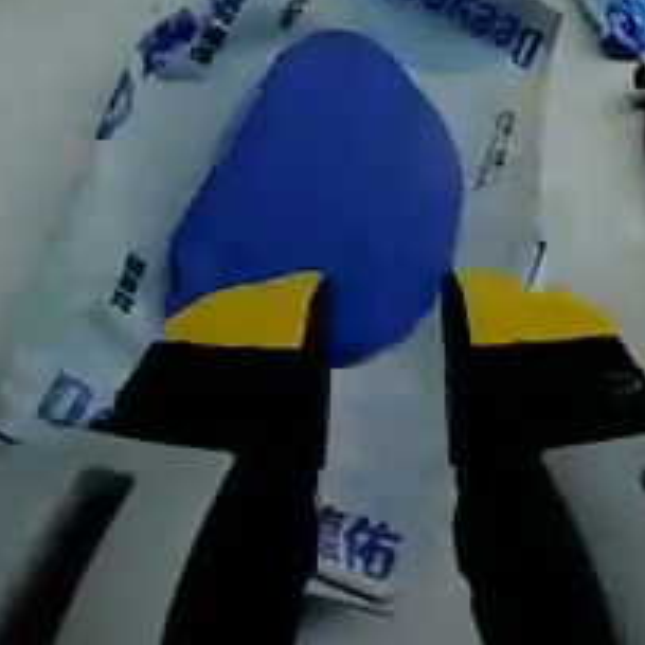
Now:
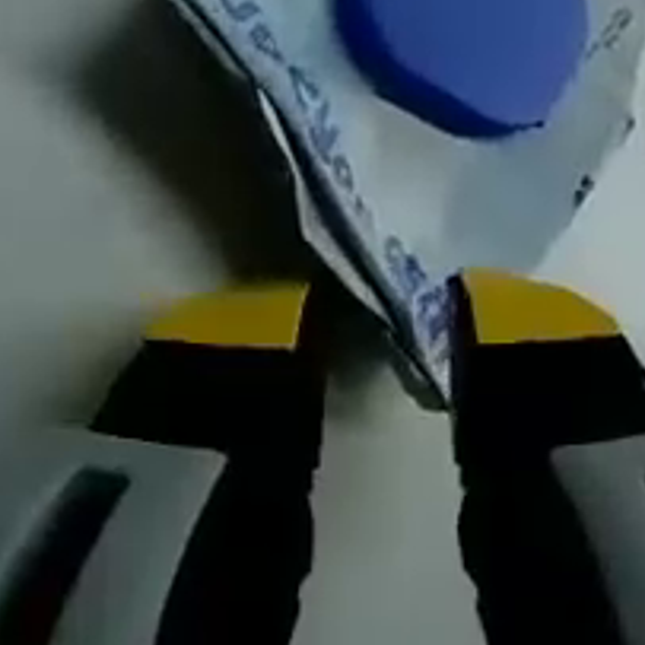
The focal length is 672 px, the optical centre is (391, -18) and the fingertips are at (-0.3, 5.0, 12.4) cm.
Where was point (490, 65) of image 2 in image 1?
[364, 267]
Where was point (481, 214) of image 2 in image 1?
[382, 453]
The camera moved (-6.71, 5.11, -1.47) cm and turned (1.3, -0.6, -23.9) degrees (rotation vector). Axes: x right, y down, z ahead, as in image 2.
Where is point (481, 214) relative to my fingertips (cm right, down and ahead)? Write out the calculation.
In image 1: (382, 453)
Lens distortion: too large to triangulate
Depth ≈ 15.4 cm
Right of the camera ≈ 2.2 cm
Down from the camera ≈ 5.6 cm
From the fingertips = (right, down, depth) - fingertips = (2.2, 5.6, 15.4) - (-0.3, 5.0, 12.4) = (2.5, 0.6, 3.0) cm
Between the fingers? no
